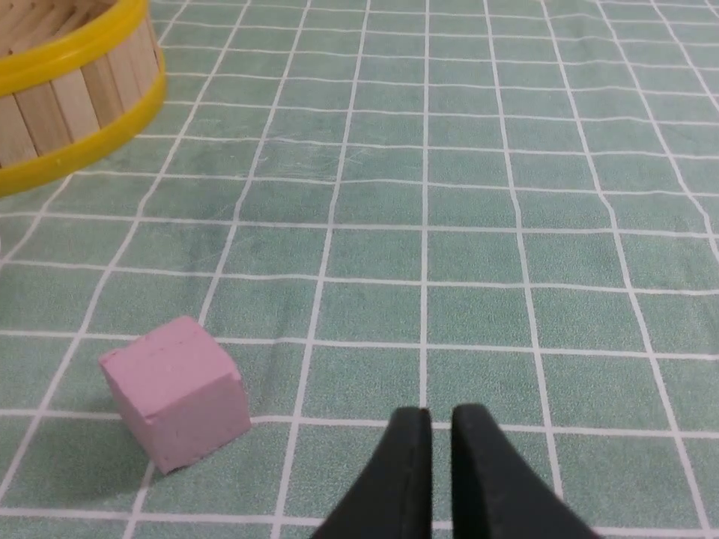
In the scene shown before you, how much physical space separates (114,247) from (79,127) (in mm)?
72

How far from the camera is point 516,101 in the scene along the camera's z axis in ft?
1.380

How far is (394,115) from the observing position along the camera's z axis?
407 mm

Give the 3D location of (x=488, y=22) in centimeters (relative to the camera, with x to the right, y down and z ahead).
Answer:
(9.7, -18.4, 50.6)

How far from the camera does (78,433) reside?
246mm

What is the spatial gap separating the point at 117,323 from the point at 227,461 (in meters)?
0.086

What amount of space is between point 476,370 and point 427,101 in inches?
8.39

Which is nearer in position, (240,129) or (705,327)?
(705,327)

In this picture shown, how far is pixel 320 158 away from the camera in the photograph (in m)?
0.374

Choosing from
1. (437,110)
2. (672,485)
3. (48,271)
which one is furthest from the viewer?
(437,110)

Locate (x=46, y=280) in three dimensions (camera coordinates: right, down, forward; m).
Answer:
(-0.137, 0.005, 0.305)

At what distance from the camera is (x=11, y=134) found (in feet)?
1.064

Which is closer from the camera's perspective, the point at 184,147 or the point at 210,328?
the point at 210,328

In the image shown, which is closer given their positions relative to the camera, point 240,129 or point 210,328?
point 210,328

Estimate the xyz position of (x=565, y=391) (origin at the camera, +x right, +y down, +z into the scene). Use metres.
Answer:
(0.079, 0.047, 0.256)

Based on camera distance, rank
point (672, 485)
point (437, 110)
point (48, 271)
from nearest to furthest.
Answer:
point (672, 485) < point (48, 271) < point (437, 110)

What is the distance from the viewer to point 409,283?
0.301 metres

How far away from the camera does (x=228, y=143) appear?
385mm

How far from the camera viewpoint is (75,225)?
0.332m

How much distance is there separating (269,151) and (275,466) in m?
0.198

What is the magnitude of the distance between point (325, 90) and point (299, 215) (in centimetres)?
12.7

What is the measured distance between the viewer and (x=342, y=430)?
9.61 inches

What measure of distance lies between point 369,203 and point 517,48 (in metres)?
0.209
